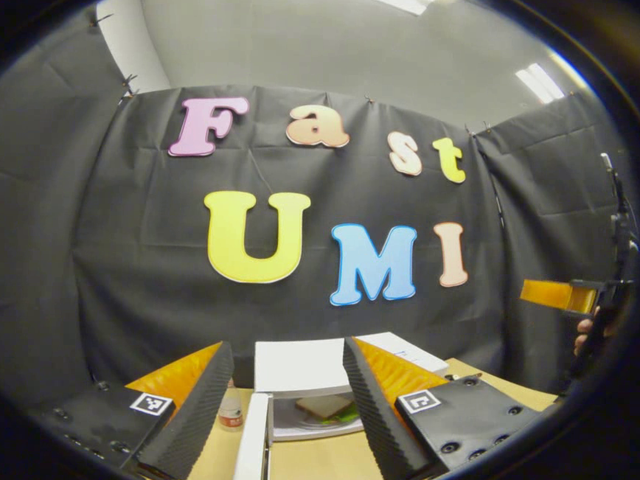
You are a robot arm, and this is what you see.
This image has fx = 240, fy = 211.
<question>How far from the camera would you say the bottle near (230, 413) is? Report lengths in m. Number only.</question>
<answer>0.378</answer>
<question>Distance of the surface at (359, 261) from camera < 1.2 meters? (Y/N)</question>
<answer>Y.</answer>
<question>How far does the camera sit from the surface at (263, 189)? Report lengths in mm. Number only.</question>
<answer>775</answer>
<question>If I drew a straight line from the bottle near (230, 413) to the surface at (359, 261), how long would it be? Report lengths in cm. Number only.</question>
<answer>67.5</answer>
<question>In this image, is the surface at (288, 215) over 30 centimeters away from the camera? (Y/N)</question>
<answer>Y.</answer>
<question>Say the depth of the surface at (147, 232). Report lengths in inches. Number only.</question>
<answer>24.1</answer>
